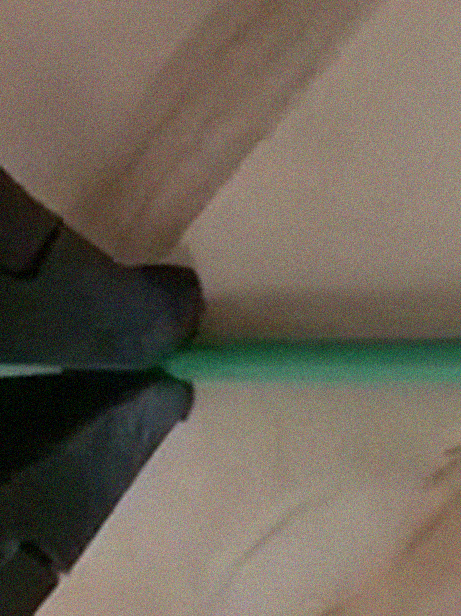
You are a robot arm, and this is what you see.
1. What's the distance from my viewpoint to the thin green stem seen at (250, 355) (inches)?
4.0
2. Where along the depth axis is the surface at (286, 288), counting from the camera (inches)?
4.1
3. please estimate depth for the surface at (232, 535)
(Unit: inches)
4.1
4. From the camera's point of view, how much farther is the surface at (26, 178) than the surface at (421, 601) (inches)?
1.0
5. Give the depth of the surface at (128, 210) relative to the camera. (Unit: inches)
4.4
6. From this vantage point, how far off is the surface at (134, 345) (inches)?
3.5
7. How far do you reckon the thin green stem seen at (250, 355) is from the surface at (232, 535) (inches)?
0.7
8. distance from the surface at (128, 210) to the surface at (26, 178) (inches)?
0.6
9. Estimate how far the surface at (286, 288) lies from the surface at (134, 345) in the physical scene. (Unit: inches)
0.8
